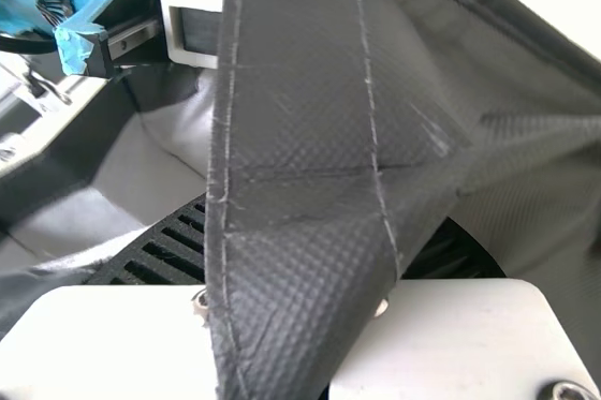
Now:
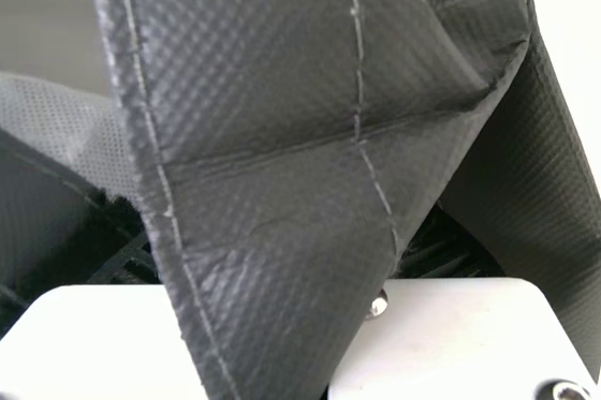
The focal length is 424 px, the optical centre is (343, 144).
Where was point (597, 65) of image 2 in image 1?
out of view
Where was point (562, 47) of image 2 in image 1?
out of view
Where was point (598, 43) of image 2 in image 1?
out of view
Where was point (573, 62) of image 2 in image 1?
out of view
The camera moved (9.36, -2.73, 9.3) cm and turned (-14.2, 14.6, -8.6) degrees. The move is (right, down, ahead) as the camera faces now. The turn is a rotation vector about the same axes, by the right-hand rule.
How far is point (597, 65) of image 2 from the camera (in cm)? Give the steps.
Same point in image 1: out of view, so can't triangulate
Estimated depth ≈ 31.6 cm
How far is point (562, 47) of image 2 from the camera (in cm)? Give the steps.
Same point in image 1: out of view, so can't triangulate
Estimated depth ≈ 32.7 cm
